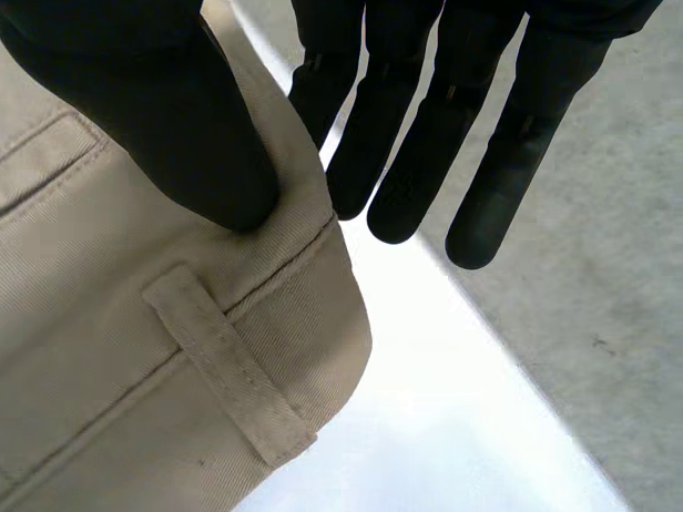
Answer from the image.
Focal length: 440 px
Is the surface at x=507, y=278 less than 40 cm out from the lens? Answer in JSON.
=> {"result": false}
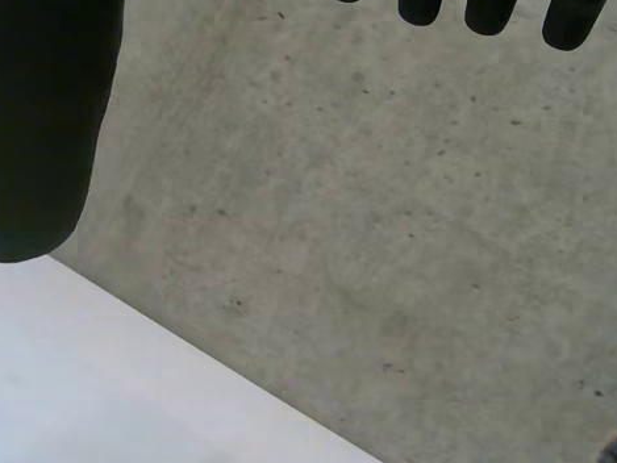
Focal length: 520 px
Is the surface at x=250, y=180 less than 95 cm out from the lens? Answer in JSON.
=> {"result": true}
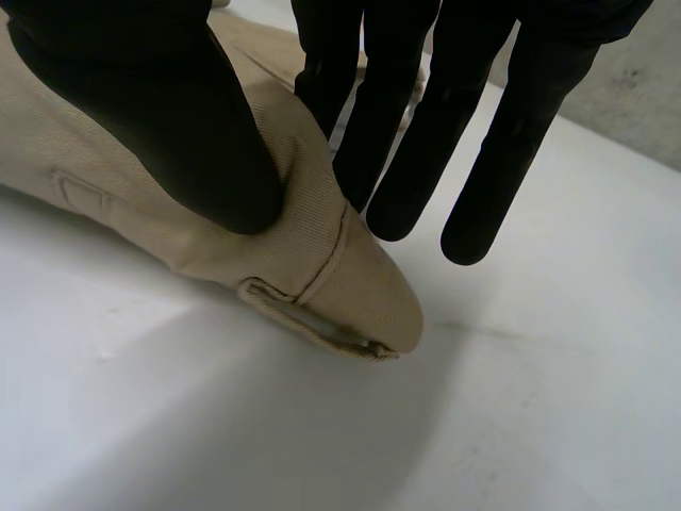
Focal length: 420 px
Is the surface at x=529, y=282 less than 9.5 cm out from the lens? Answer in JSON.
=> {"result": false}
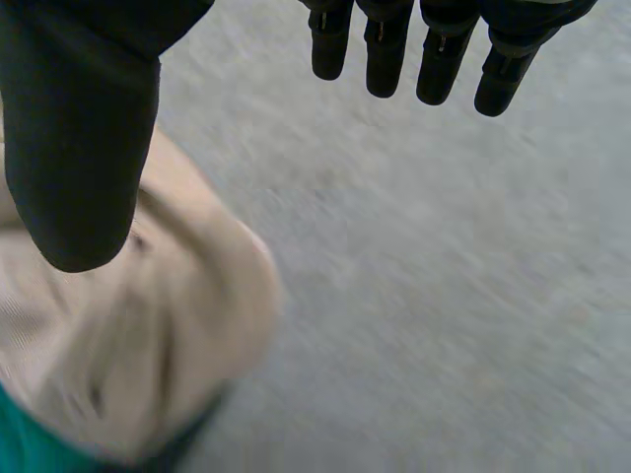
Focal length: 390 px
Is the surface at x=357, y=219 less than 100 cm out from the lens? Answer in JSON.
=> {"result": true}
